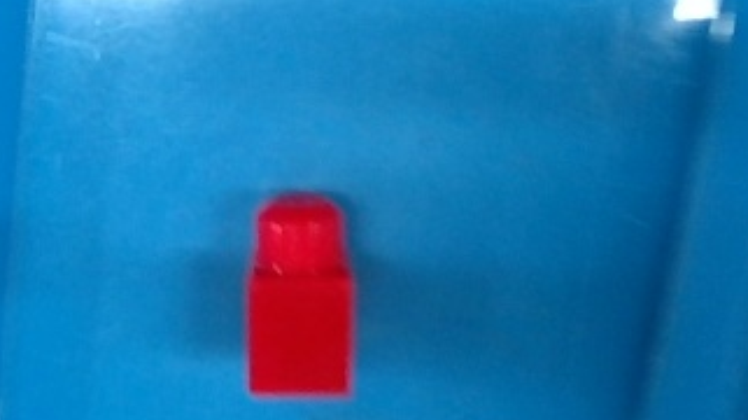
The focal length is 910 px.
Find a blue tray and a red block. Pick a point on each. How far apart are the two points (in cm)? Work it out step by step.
Blue tray: at (530, 15), depth: about 27.9 cm
Red block: at (301, 306), depth: about 26.7 cm
Gap in the image plane: about 11.3 cm
Depth gap = 27.9 - 26.7 = 1.2 cm
Total distance = sqrt(gap in the image plane^2 + depth gap^2) = sqrt(11.3^2 + 1.2^2) = 11.4 cm
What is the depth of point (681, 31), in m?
0.28
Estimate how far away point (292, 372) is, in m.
0.27
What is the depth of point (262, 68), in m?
0.28
